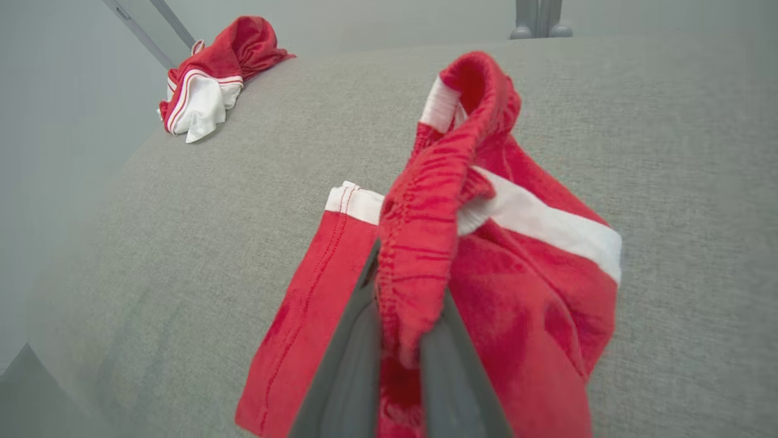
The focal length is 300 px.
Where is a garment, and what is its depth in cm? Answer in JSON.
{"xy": [519, 224], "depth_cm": 11.8}
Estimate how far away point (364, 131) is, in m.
0.280
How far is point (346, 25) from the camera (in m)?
0.685
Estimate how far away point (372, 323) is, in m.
0.070
